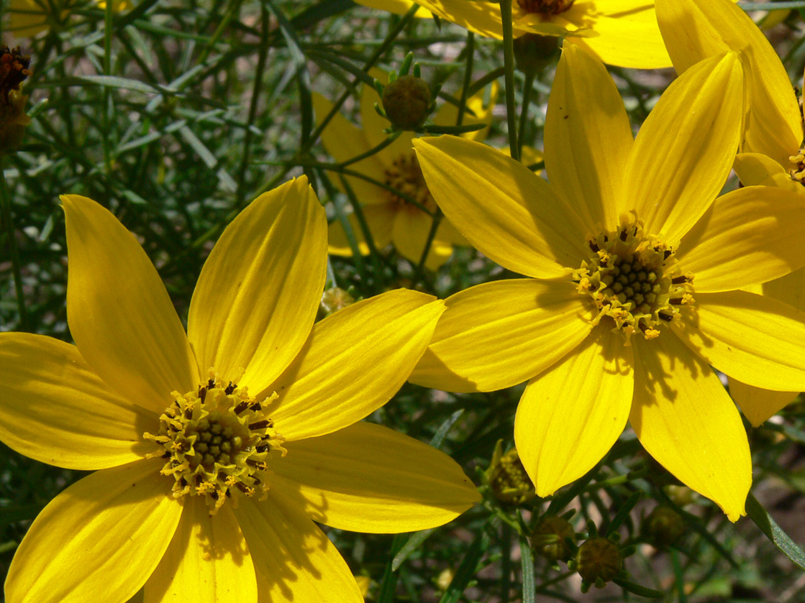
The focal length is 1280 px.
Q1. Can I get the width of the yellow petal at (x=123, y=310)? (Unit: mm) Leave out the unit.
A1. 10

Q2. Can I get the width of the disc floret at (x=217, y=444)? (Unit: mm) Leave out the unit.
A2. 12

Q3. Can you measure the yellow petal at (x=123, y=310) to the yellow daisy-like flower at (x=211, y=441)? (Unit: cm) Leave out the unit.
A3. 1.6

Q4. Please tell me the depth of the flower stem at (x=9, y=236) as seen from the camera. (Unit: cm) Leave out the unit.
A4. 12.9

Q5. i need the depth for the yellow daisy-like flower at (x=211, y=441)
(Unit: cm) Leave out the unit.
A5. 12.9

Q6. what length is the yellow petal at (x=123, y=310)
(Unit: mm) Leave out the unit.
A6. 22

